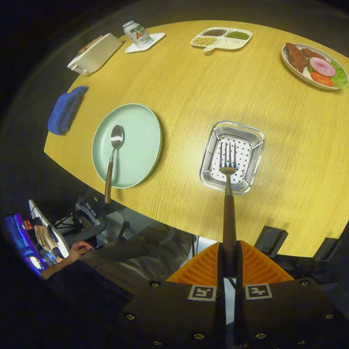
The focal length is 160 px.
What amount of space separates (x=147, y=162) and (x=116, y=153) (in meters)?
0.103

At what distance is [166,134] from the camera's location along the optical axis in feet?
1.098

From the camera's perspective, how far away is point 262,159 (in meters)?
0.263

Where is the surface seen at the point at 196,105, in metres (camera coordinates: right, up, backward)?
(0.036, 0.168, -0.312)

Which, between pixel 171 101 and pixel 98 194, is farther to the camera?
pixel 98 194

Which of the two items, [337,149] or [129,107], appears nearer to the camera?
[337,149]

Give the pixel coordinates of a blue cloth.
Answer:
(65,111)

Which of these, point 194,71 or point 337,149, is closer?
point 337,149

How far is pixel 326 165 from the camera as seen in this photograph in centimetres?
21.0

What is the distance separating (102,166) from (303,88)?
20.98 inches

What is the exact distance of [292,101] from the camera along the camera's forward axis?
23.6 centimetres

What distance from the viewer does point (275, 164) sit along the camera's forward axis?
0.832ft

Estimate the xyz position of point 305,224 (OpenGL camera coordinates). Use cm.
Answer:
(26.0, -12.1, -22.6)

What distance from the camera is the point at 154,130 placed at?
1.105 feet

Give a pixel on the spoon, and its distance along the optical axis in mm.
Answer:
(112, 158), 363 mm

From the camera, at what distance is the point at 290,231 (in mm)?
240

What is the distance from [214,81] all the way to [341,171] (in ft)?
1.215

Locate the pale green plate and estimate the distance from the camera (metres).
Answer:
(140, 140), 0.352 metres

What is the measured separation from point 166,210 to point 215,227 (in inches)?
4.49

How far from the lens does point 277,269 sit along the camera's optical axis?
6.9 centimetres

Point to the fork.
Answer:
(228, 194)

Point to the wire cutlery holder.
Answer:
[251,140]

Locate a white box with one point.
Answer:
(94, 53)
